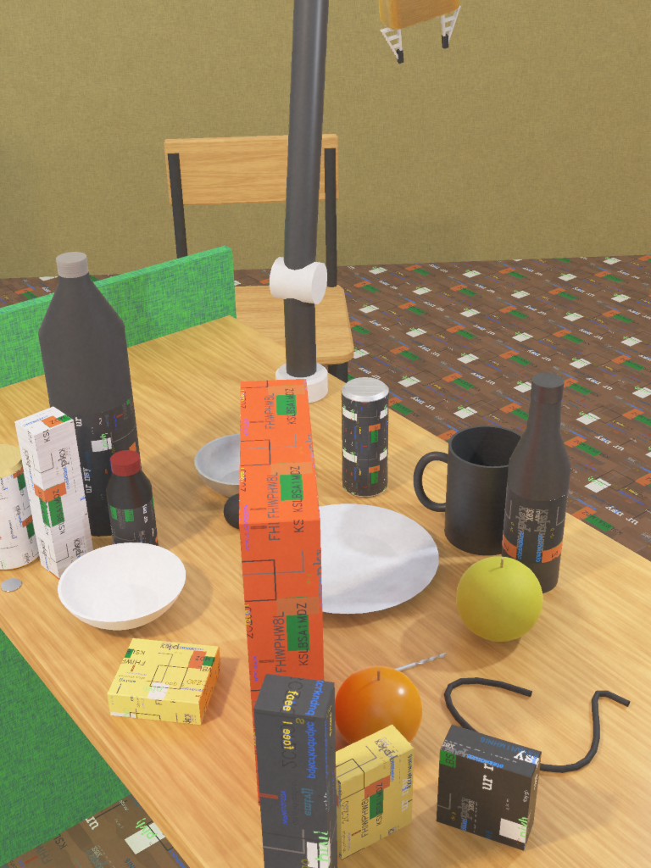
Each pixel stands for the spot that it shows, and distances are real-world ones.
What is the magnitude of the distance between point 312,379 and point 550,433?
481 mm

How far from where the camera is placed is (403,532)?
1205mm

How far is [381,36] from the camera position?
3.789 m

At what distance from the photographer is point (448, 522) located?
1.199 m

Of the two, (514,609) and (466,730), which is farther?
(514,609)

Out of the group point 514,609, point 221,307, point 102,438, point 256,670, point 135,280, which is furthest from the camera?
point 221,307

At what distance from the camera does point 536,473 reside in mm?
1058

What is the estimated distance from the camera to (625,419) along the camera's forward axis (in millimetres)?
3177

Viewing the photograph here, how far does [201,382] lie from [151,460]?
207 millimetres

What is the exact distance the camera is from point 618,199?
413.3cm

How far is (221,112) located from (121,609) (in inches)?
120.89

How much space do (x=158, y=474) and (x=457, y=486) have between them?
15.00 inches

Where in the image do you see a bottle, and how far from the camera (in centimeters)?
[130, 501], 114.2 centimeters

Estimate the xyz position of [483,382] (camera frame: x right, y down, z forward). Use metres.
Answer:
(0.482, -0.156, 3.382)

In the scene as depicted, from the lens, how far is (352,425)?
1.236 meters

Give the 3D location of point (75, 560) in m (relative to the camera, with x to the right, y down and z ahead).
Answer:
(-0.263, 0.133, 1.164)

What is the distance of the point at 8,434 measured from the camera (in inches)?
56.03

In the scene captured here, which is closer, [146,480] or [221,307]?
[146,480]
